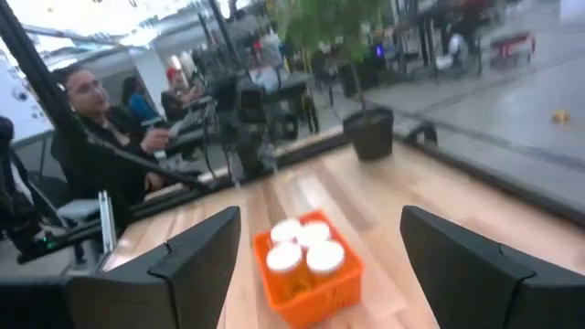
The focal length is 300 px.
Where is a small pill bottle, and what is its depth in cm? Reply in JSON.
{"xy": [285, 261], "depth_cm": 36.0}
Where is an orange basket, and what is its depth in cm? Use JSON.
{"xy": [315, 304], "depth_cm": 32.7}
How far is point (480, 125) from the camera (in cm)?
252.4
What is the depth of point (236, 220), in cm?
9.8
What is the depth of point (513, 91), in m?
2.946
